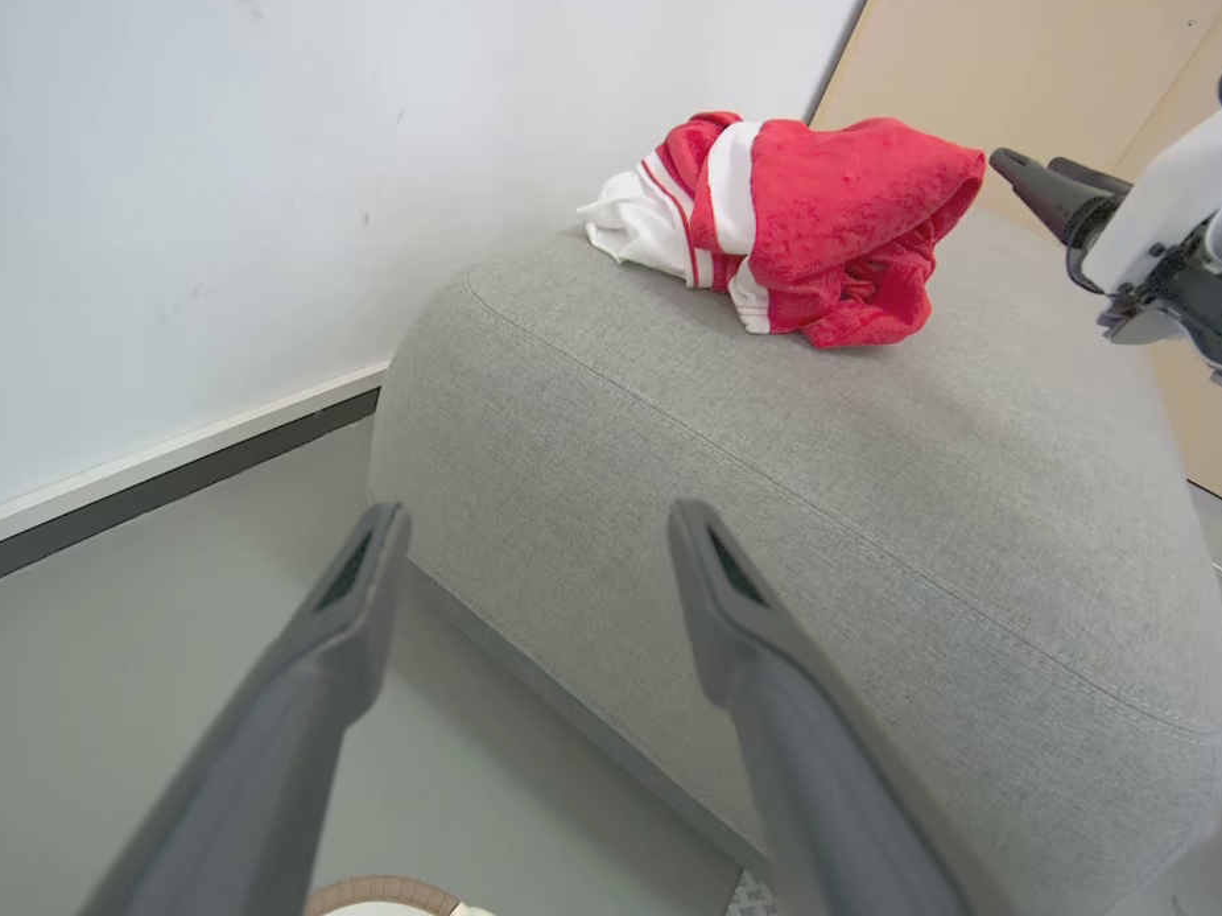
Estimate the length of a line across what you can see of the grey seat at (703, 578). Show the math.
Actual span ≈ 54.0 cm
Opposite edges: (420, 590), (1208, 558)
Span in the image = √((1208 − 420)² + (590 − 558)²) = 789 px
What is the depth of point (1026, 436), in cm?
39.4
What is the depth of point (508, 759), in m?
0.532
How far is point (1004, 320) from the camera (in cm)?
51.6
